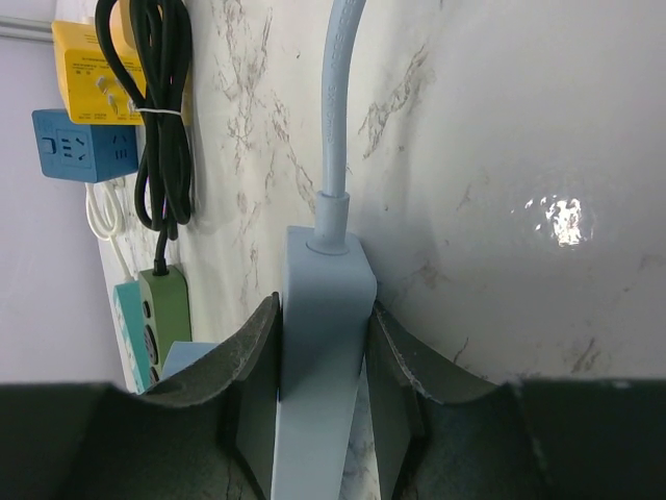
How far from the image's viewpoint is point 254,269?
0.765 ft

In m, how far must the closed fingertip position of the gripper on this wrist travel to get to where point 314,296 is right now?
0.03

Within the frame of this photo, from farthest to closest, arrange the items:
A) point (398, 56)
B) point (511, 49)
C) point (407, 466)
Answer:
1. point (398, 56)
2. point (511, 49)
3. point (407, 466)

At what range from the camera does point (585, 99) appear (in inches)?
3.42

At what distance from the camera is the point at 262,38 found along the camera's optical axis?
18.5cm

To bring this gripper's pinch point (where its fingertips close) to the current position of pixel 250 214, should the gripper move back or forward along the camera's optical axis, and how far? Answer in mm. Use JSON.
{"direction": "forward", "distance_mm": 76}

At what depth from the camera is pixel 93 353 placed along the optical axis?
804 millimetres

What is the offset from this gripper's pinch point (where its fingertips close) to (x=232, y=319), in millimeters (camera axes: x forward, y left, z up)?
(124, 64, -25)

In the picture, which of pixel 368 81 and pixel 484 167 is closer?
pixel 484 167

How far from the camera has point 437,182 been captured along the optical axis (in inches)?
4.78

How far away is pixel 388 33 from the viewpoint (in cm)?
12.7

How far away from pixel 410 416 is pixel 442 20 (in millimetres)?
102

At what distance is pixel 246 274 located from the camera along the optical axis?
244mm

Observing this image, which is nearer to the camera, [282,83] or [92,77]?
[282,83]

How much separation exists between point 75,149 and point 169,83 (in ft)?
0.53

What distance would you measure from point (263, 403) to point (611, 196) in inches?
3.66

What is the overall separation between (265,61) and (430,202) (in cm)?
11.3

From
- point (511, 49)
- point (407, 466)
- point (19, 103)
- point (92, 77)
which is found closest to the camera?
point (407, 466)

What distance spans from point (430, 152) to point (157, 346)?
1.017 feet

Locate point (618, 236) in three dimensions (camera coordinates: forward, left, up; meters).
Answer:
(0.086, -0.061, 0.003)

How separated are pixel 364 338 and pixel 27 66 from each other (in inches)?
36.18

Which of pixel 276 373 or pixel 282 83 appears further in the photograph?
pixel 282 83

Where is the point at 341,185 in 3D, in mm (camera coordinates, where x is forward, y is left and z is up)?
(127, -3, 20)

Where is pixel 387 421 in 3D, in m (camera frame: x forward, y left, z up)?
(0.100, -0.014, -0.042)

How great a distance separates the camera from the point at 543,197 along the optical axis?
0.319 ft

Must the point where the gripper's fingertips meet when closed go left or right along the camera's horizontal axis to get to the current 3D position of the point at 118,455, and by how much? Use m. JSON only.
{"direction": "left", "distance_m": 0.019}

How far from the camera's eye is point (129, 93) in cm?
25.2
